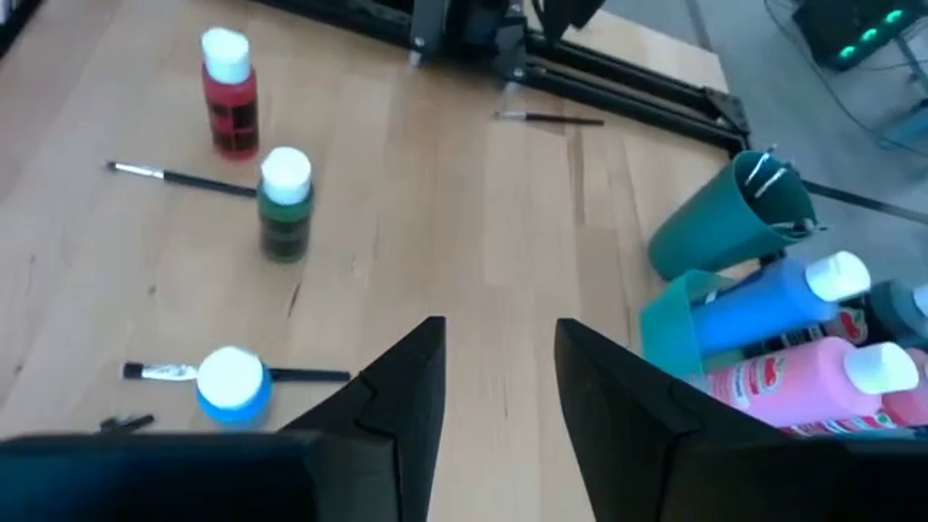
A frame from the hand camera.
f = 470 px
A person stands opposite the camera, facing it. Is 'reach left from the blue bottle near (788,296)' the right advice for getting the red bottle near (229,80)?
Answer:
no
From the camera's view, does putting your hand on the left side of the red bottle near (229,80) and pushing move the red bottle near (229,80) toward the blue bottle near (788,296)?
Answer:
yes
